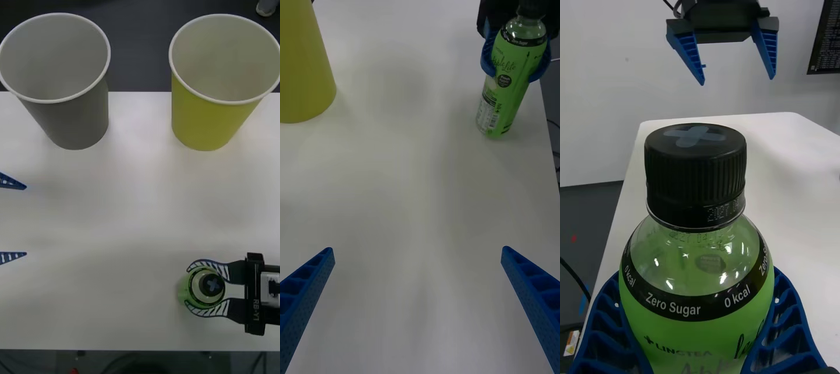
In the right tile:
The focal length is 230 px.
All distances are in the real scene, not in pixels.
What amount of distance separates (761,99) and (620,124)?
3.480 ft

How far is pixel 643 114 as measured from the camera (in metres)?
1.646

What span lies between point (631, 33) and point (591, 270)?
1.395 meters

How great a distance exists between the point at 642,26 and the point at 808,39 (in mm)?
1099

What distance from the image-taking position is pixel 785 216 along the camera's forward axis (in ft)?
1.228

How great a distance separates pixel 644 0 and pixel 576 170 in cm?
124.3

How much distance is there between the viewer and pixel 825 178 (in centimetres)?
46.9

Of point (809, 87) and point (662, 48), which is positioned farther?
point (809, 87)

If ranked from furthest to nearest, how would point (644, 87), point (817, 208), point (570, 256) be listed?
point (644, 87) > point (570, 256) > point (817, 208)

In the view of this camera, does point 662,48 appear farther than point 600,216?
No

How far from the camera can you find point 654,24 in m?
1.366

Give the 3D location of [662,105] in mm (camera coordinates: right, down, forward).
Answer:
(-251, -597, 1628)

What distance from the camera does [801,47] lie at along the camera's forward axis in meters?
1.555

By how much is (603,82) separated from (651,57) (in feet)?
1.140

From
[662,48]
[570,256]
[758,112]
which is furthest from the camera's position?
[758,112]

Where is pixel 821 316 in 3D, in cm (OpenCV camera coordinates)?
(12.9, 13.2, 23.5)

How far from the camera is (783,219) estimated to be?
36.9 cm

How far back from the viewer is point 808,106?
70.72 inches

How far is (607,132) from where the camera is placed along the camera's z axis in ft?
5.483

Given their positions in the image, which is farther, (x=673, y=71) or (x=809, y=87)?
(x=809, y=87)

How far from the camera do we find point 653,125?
0.801 meters

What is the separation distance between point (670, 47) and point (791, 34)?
0.804m

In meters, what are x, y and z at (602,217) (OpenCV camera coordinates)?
(-0.663, 0.196, 1.591)
